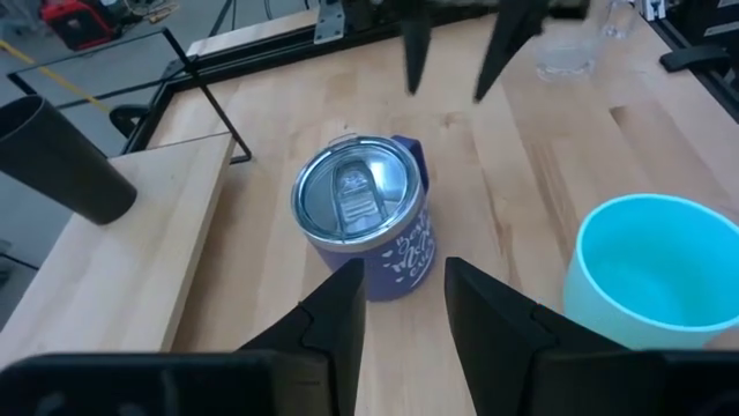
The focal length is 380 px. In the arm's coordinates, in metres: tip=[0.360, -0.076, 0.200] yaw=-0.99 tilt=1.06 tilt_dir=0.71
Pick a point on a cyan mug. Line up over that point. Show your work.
Cyan mug: pixel (652, 273)
Where the gripper would land: below the image
Error right in the image ≈ 0.154 m
Error up in the image ≈ 0.082 m
Image right, in the arm's axes = (cos(yaw), sin(yaw)) = (cos(-0.99), sin(-0.99)) = (0.549, -0.836)
Image up, in the arm's axes = (-sin(yaw), cos(yaw)) = (0.836, 0.549)
Move = error right × image right + error up × image up = 0.154 × (0.549, -0.836) + 0.082 × (0.836, 0.549) = (0.153, -0.084) m
New position = tip + move = (0.360, -0.076) + (0.153, -0.084) = (0.513, -0.160) m
Distance to move = √(0.153² + (-0.084)²) = 0.175 m
Lined up already (within 0.02 m)? 0.175 ≥ 0.02, so no
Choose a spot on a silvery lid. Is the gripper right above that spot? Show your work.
Silvery lid: pixel (358, 184)
Where the gripper would land: below the image
Error right in the image ≈ -0.046 m
Error up in the image ≈ 0.140 m
Image right, in the arm's axes = (cos(yaw), sin(yaw)) = (cos(-0.99), sin(-0.99)) = (0.549, -0.836)
Image up, in the arm's axes = (-sin(yaw), cos(yaw)) = (0.836, 0.549)
Move = error right × image right + error up × image up = -0.046 × (0.549, -0.836) + 0.140 × (0.836, 0.549) = (0.092, 0.115) m
New position = tip + move = (0.360, -0.076) + (0.092, 0.115) = (0.452, 0.039) m
Distance to move = √(0.092² + 0.115²) = 0.147 m
Lined up (within 0.02 m)? 0.147 ≥ 0.02, so no
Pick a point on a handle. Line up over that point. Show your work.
Handle: pixel (411, 143)
Where the gripper would land: below the image
Error right in the image ≈ -0.004 m
Error up in the image ≈ 0.191 m
Image right, in the arm's axes = (cos(yaw), sin(yaw)) = (cos(-0.99), sin(-0.99)) = (0.549, -0.836)
Image up, in the arm's axes = (-sin(yaw), cos(yaw)) = (0.836, 0.549)
Move = error right × image right + error up × image up = -0.004 × (0.549, -0.836) + 0.191 × (0.836, 0.549) = (0.157, 0.108) m
New position = tip + move = (0.360, -0.076) + (0.157, 0.108) = (0.517, 0.032) m
Distance to move = √(0.157² + 0.108²) = 0.191 m
Lined up already (within 0.02 m)? 0.191 ≥ 0.02, so no
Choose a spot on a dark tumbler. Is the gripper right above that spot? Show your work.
Dark tumbler: pixel (52, 160)
Where the gripper would land: below the image
Error right in the image ≈ -0.337 m
Error up in the image ≈ 0.204 m
Image right, in the arm's axes = (cos(yaw), sin(yaw)) = (cos(-0.99), sin(-0.99)) = (0.549, -0.836)
Image up, in the arm's axes = (-sin(yaw), cos(yaw)) = (0.836, 0.549)
Move = error right × image right + error up × image up = -0.337 × (0.549, -0.836) + 0.204 × (0.836, 0.549) = (-0.014, 0.394) m
New position = tip + move = (0.360, -0.076) + (-0.014, 0.394) = (0.346, 0.318) m
Distance to move = √((-0.014)² + 0.394²) = 0.394 m
Lined up (within 0.02 m)? 0.394 ≥ 0.02, so no
